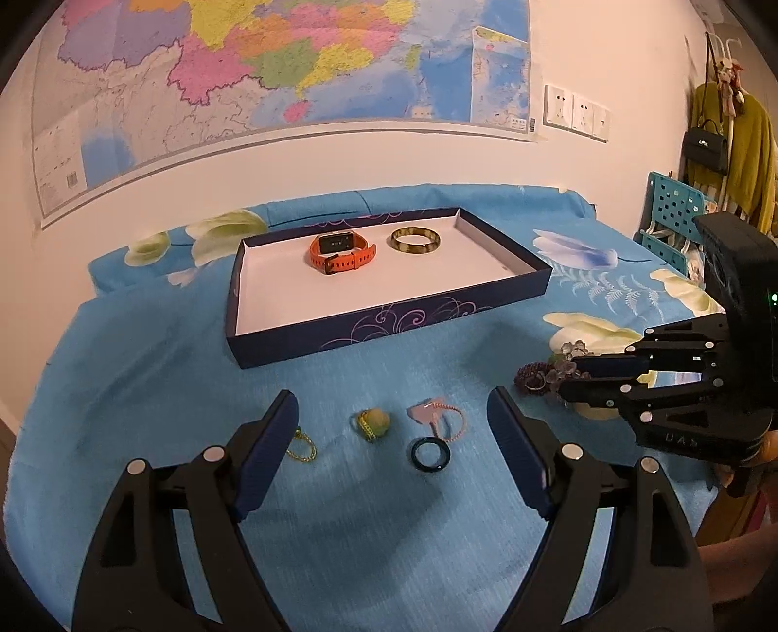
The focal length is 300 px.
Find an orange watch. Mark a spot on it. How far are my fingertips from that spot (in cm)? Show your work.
Where the fingertips would meet: at (391, 391), depth ≈ 13.1 cm
Orange watch: at (328, 246), depth ≈ 33.8 cm
Ahead = object depth − fingertip depth = 33.8 − 13.1 = 20.7 cm
Right of the fingertips ≈ -7.3 cm
Down from the fingertips ≈ -11.2 cm
Straight-line distance = √(ahead² + right² + down²) = √(20.7² + (-7.3)² + (-11.2)²) = 24.6 cm
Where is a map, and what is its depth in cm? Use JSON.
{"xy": [268, 79], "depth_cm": 28.3}
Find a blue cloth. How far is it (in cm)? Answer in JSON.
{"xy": [358, 540], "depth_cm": 11.4}
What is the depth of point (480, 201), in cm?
47.8
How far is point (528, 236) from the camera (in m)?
0.40
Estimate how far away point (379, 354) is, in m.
0.22
